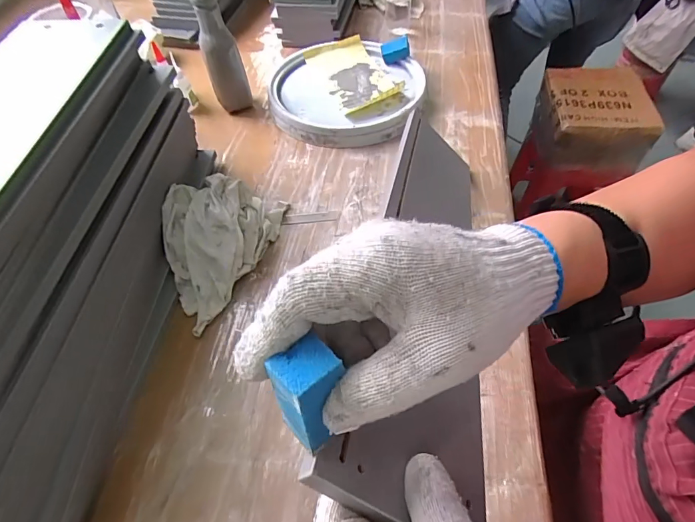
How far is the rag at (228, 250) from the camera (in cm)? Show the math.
Edge pixels: (287, 205), (192, 332)
Actual span: about 21.1 cm
Span in pixels = sqrt((287 - 192)^2 + (332 - 205)^2) = 159 px
Focal length: about 410 px
Distance from the camera = focal length * actual span / span in pixels = 410 * 21.1 / 159 = 54.4 cm
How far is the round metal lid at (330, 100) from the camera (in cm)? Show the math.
Edge pixels: (268, 103), (426, 88)
Actual span: about 29.9 cm
Span in pixels = sqrt((426 - 268)^2 + (103 - 88)^2) = 159 px
Distance from the camera = focal length * actual span / span in pixels = 410 * 29.9 / 159 = 77.1 cm
